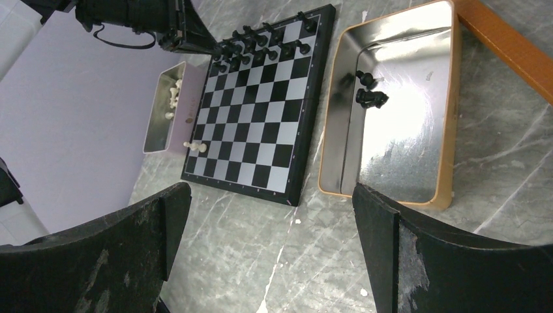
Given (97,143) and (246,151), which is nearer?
(246,151)

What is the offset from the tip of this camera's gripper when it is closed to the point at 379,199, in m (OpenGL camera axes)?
(0.045, 0.001, 0.037)

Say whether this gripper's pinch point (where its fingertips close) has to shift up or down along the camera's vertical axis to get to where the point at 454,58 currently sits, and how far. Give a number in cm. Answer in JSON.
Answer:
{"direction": "up", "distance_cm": 10.4}

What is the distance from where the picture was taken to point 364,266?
11.60 inches

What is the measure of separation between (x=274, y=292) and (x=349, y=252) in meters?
0.121

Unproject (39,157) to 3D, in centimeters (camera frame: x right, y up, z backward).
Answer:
(-50.9, -0.5, -58.8)

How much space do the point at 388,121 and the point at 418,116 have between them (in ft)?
0.105

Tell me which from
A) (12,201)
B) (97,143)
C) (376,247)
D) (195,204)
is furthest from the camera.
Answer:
(97,143)

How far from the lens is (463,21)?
0.264 meters

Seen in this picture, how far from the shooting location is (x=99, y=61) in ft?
2.024

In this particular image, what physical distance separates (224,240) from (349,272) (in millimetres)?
216

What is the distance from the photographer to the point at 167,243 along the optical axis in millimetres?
121

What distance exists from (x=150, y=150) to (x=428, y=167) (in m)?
0.550

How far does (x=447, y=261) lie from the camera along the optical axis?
2.54 inches

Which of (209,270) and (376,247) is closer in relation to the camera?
(376,247)

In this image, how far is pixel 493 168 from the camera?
24.2cm

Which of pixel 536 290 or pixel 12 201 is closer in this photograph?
pixel 536 290

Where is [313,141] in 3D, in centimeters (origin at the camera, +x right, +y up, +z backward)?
(4.3, 1.8, -37.6)

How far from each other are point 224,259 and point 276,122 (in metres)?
0.223

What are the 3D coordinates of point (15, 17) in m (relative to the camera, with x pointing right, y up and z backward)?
(-0.303, 0.156, -0.320)

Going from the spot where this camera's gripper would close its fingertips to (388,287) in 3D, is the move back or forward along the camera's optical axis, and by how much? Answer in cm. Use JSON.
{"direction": "back", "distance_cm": 5.0}

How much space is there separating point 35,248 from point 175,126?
51.0 cm

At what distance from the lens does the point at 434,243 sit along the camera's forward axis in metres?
0.070

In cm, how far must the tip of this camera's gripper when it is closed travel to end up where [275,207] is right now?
25.0

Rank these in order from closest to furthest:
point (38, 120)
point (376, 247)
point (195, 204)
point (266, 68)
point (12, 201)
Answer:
point (376, 247) < point (12, 201) < point (266, 68) < point (195, 204) < point (38, 120)

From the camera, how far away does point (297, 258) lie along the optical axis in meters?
0.350

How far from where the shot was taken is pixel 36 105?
0.564 meters
